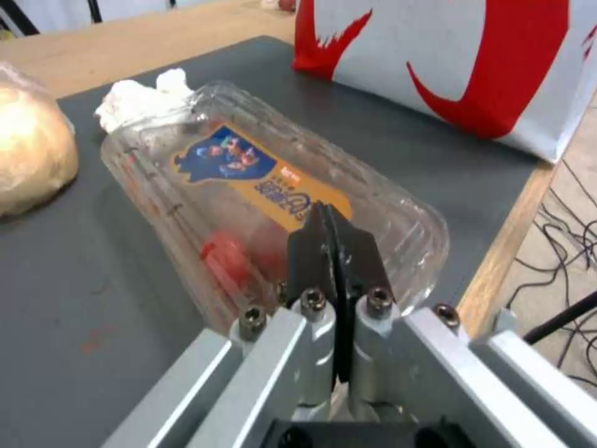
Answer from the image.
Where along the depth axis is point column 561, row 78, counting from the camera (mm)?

215

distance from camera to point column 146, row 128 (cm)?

24.2

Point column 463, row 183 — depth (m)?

0.237

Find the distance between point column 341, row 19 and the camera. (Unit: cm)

29.2

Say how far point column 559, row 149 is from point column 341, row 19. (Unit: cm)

20.4

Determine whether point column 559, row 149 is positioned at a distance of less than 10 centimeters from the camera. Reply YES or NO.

NO

